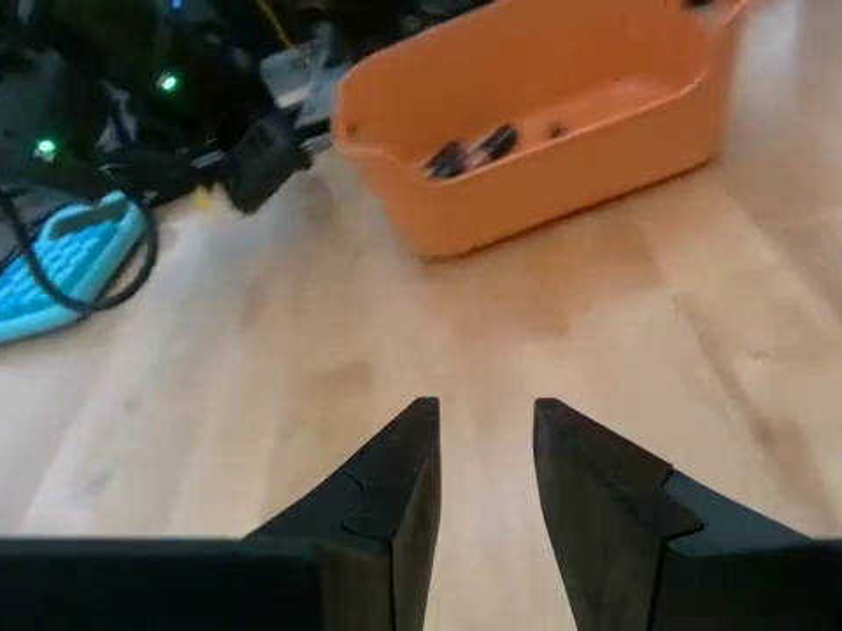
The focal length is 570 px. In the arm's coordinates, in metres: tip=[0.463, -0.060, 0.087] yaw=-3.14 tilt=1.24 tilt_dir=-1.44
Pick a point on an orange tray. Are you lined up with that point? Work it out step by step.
Orange tray: pixel (604, 69)
Spot straight below the gripper: (587, 612)
Offset right in the image ~ 0.077 m
Offset up in the image ~ 0.319 m
Image right, in the arm's axes = (cos(yaw), sin(yaw)) = (cos(-3.14), sin(-3.14)) = (-1.000, -0.002)
Image up, in the arm's axes = (-sin(yaw), cos(yaw)) = (0.002, -1.000)
Move = offset right * image right + offset up * image up = 0.077 * (-1.000, -0.002) + 0.319 * (0.002, -1.000) = (-0.076, -0.319) m
New position = tip + move = (0.463, -0.060) + (-0.076, -0.319) = (0.387, -0.379) m
Length of the move = sqrt((-0.076)**2 + (-0.319)**2) = 0.328 m
Lined up (within 0.02 m)? 0.328 >= 0.02, so no
